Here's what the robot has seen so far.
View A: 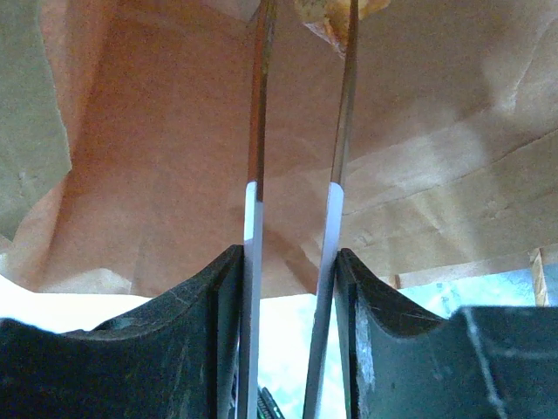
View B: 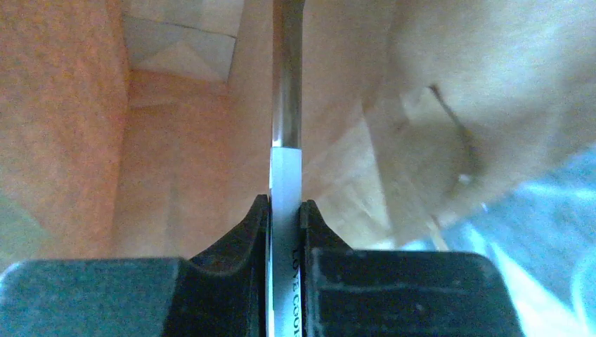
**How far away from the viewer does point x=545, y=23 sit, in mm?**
97 mm.

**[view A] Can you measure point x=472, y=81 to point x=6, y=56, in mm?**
171 mm.

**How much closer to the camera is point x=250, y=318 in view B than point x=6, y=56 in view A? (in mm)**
28 mm.

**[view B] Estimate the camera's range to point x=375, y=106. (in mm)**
170 mm.

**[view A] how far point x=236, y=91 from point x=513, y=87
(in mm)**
221 mm.

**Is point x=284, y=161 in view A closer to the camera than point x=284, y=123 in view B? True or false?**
False.

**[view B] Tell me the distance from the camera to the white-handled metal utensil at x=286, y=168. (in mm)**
128 mm.

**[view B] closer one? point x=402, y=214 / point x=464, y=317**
Point x=464, y=317.

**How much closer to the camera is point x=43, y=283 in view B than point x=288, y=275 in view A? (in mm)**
204 mm.

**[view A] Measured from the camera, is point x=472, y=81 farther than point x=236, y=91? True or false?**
False.

